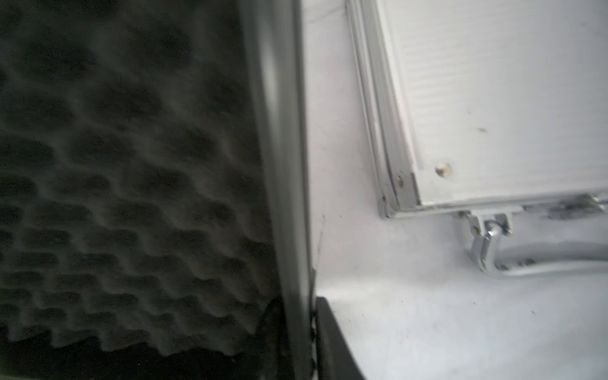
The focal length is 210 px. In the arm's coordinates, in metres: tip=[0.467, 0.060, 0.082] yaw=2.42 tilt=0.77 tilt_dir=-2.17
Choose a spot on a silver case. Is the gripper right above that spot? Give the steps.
Silver case: at (509, 99)
Spot straight below the gripper: (298, 310)
Gap right in the image ≈ 0.108 m
Gap up in the image ≈ 0.095 m
Image right, in the arm's axes = (cos(yaw), sin(yaw)) = (cos(2.42), sin(2.42)) = (-0.751, 0.661)
Image up, in the arm's axes = (-sin(yaw), cos(yaw)) = (-0.661, -0.751)
Move = gap right · image right + gap up · image up = 0.108 · (-0.751, 0.661) + 0.095 · (-0.661, -0.751) = (-0.144, 0.000) m
New position = tip + move = (0.467, 0.060) + (-0.144, 0.000) = (0.323, 0.060) m
Distance to move = √((-0.144)² + 0.000²) = 0.144 m
Lined up (within 0.02 m)? 0.144 ≥ 0.02, so no
